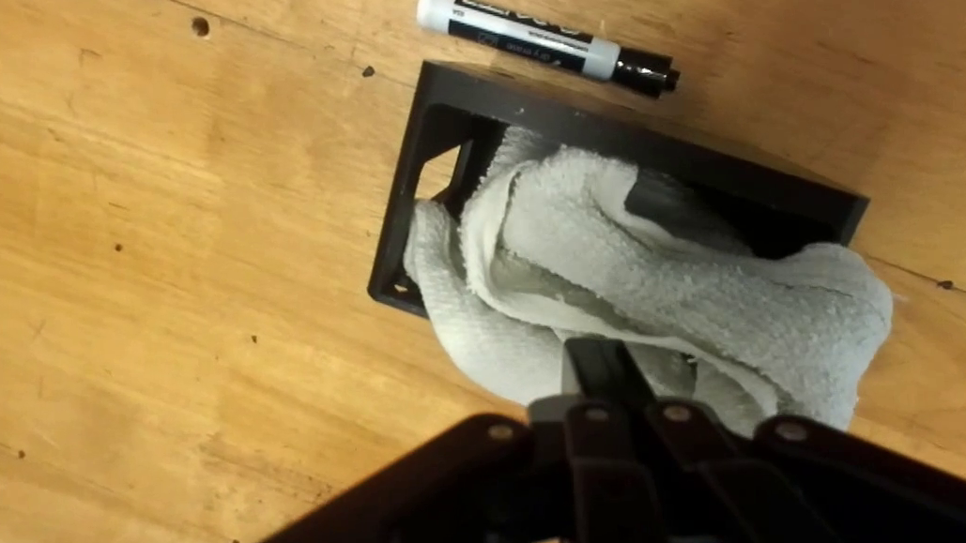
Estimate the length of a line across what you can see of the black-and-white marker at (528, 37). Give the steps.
True span ≈ 12.0 cm
Endpoints: (417, 4), (676, 81)
Span in pixels = √((676 − 417)² + (81 − 4)²) = 270 px
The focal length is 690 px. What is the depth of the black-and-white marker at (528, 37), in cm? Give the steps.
Distance from the camera = focal length × true span / span in pixels = 690 × 12.0 / 270 = 30.7 cm
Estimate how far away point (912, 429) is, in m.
0.342
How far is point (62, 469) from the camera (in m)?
0.446
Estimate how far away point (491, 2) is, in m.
0.319
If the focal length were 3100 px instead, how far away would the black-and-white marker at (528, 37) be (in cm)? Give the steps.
Distance from the camera = focal length × true span / span in pixels = 3100 × 12.0 / 270 = 137.8 cm
